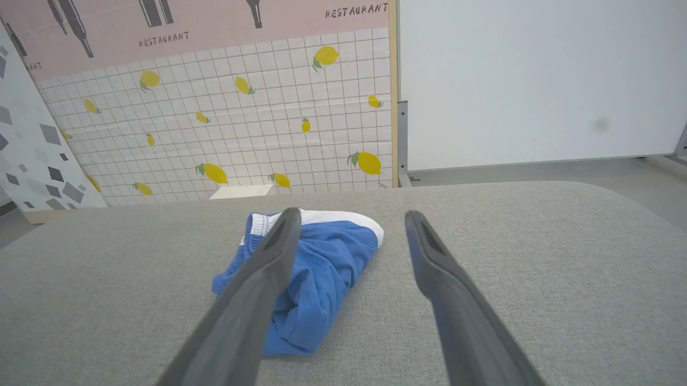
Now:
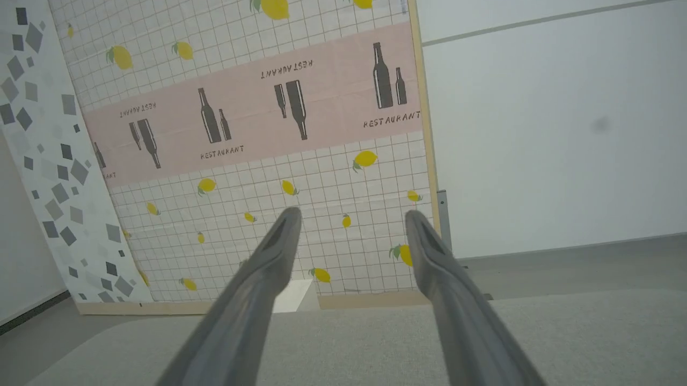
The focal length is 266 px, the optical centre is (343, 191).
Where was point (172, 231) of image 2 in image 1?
[116, 132]
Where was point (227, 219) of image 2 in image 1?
[178, 119]
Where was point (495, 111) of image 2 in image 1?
[467, 15]
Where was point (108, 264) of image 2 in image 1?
[51, 169]
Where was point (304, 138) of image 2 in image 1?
[258, 26]
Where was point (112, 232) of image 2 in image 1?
[49, 134]
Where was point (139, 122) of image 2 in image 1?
[61, 0]
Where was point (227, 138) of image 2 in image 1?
[169, 22]
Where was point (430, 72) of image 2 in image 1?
out of view
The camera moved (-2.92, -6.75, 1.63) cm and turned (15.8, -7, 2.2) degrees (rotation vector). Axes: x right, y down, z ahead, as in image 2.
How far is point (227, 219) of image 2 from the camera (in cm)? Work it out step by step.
In image 1: (178, 119)
Lens distortion: small
Without the rotation = (178, 119) rotated by (-15.8, 7, -2.2) degrees = (223, 201)
Parallax in y = 201 - 219 = -18 px
Pixels from centre = 201 - 191 = 10 px
Depth = (focal length * move down - pixels from centre * move ahead) / parallax = (266 * (-6.75) - 10 * 1.63) / (-18) = (-1795.5 - 16.3) / (-18) = -1811.8 / (-18) = 100.7 cm
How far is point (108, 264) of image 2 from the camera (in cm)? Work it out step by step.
In image 1: (51, 169)
Lens distortion: too large to triangulate
Estimated depth: about 117.1 cm
